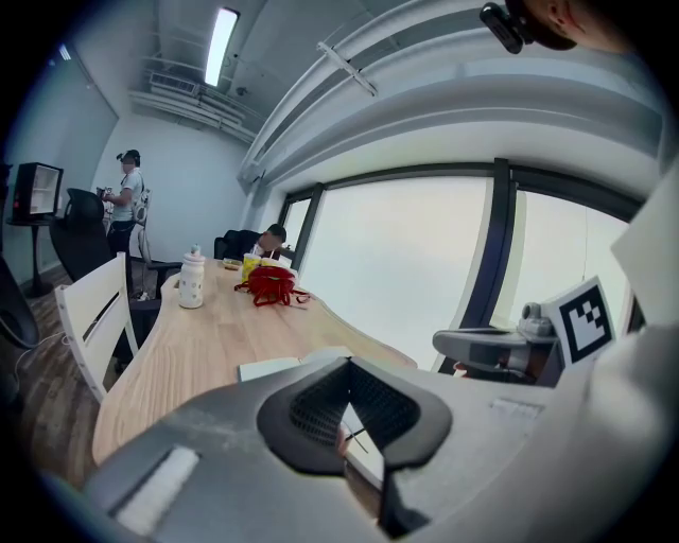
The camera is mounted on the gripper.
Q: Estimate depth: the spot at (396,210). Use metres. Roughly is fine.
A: around 1.05 metres
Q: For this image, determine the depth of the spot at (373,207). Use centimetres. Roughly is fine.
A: around 120 centimetres
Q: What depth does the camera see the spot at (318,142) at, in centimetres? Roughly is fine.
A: around 125 centimetres
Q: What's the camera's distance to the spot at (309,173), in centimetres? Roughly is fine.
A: around 149 centimetres
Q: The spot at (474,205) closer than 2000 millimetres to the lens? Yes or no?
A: yes
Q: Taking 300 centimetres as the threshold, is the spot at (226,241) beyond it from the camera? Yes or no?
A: no
